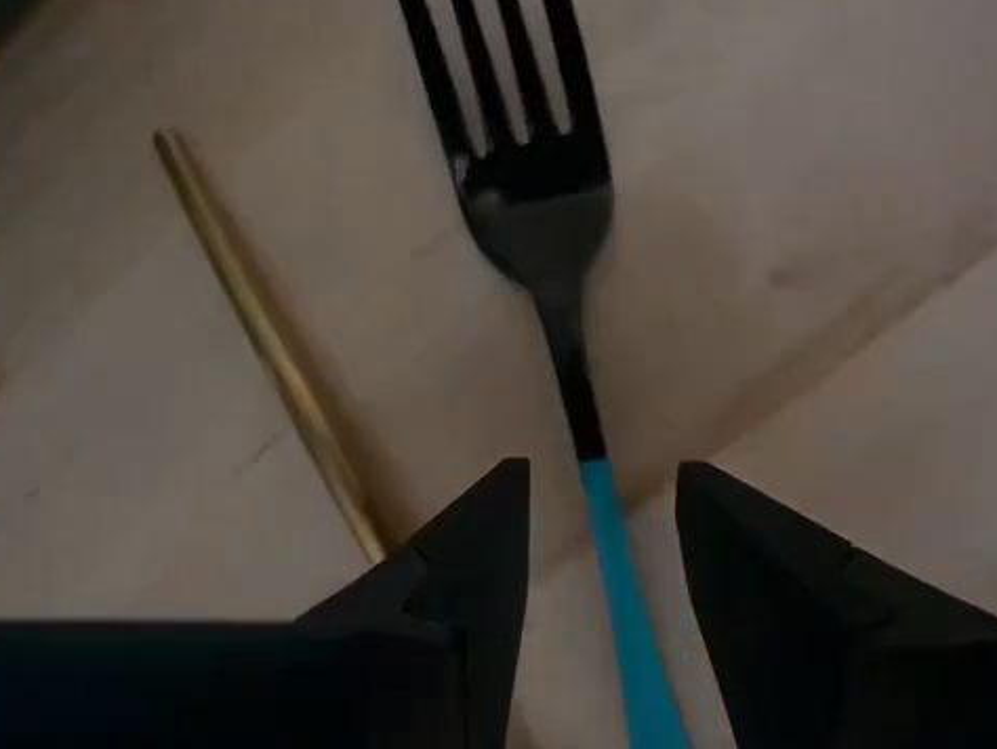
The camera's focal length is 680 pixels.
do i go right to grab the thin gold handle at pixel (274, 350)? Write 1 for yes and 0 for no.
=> 0
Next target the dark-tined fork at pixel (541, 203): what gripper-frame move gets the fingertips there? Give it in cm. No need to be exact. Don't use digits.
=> one centimetre to the left / four centimetres up / two centimetres forward
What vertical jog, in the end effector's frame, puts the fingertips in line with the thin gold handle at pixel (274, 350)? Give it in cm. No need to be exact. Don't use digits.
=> two centimetres up
